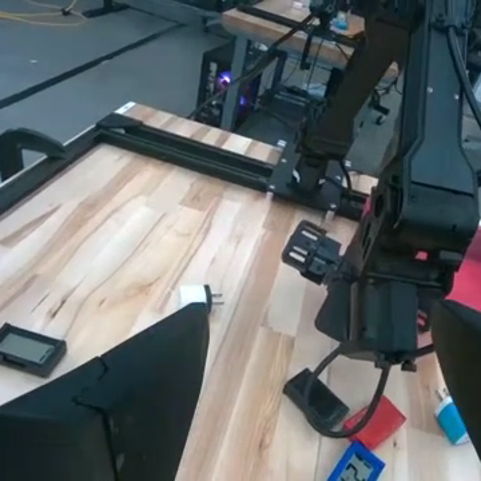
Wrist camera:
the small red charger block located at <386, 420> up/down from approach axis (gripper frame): 26.3 cm down
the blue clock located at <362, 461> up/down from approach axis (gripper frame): 27.2 cm down
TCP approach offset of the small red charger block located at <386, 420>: 25.6 cm
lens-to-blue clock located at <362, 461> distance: 40.1 cm
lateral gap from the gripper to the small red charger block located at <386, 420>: 9.0 cm right
